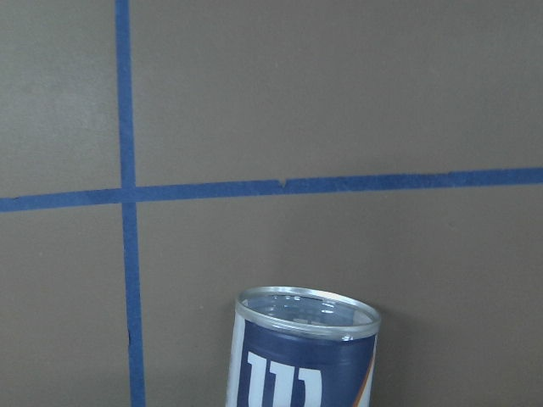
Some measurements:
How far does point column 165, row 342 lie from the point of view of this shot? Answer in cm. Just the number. 26
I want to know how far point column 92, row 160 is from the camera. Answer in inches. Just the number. 11
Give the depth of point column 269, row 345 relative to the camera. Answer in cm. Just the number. 20
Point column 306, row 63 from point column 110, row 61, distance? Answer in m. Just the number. 0.13
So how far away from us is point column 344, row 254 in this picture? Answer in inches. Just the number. 10
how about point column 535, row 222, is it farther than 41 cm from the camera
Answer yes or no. no
